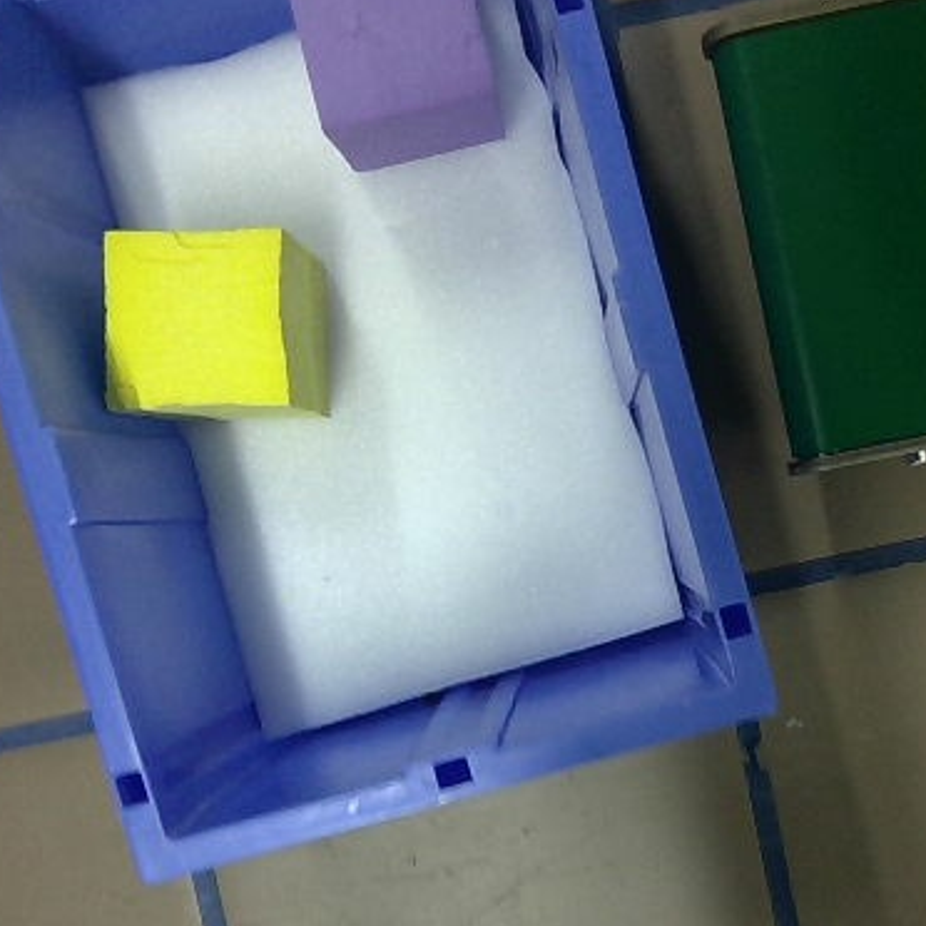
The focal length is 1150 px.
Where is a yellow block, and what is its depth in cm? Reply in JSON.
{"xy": [215, 324], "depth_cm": 38.1}
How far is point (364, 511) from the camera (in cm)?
44.7
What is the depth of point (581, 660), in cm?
45.8
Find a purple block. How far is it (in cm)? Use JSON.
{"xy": [397, 78], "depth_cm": 38.0}
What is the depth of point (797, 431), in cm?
41.0
